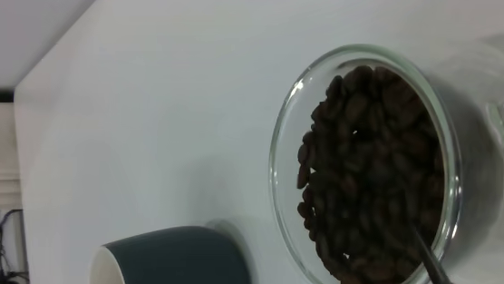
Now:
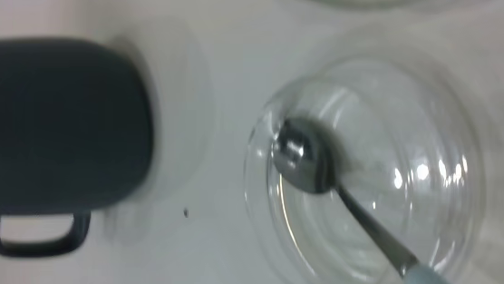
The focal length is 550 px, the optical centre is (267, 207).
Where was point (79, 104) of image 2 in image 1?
out of view
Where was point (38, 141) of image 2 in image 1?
out of view
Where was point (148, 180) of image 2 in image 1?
out of view
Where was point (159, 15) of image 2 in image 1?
[258, 214]
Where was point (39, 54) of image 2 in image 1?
[172, 250]
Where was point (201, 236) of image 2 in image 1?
out of view
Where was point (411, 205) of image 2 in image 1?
out of view
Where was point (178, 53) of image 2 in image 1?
[274, 244]
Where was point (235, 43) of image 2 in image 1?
hidden
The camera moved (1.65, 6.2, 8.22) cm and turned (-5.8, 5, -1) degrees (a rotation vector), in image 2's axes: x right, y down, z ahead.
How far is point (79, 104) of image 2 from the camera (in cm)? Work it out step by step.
Match in image 1: out of view, so can't triangulate
Estimated depth ≈ 26.2 cm
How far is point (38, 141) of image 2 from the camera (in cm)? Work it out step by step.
Match in image 1: out of view, so can't triangulate
Estimated depth ≈ 25.1 cm
